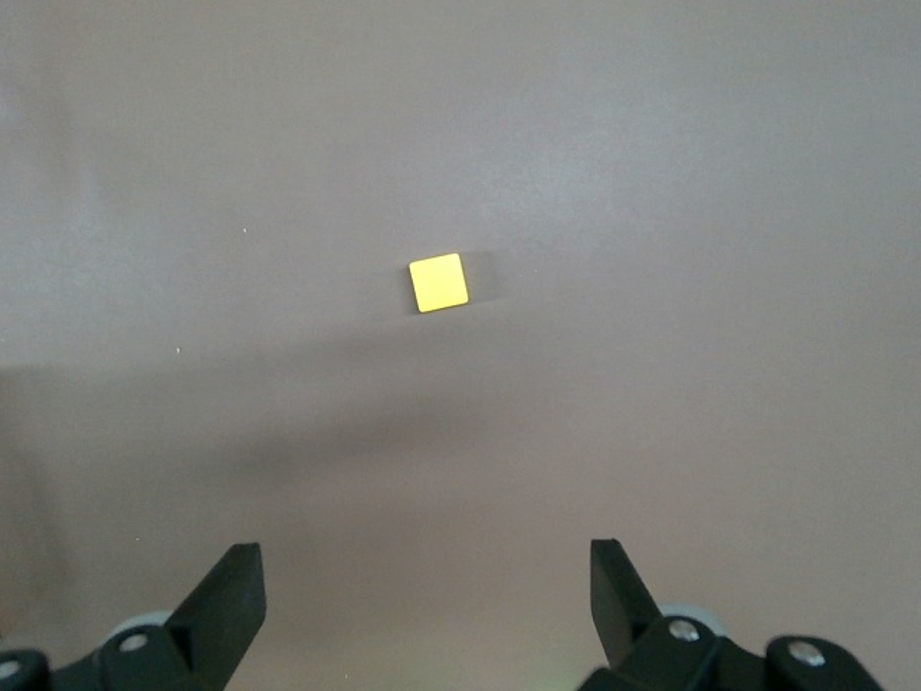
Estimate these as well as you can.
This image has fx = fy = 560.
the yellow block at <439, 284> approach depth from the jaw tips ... 40.5cm
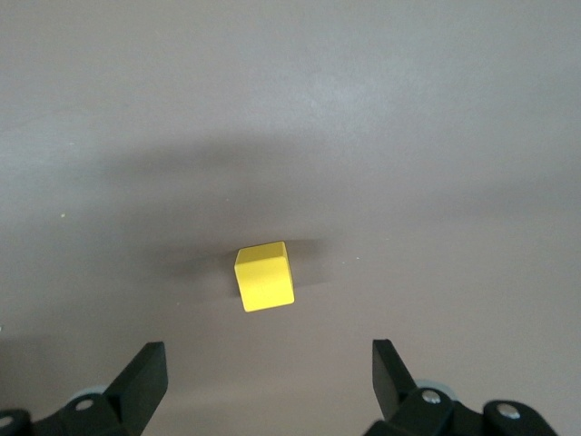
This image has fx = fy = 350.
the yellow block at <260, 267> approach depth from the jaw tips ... 17.6cm
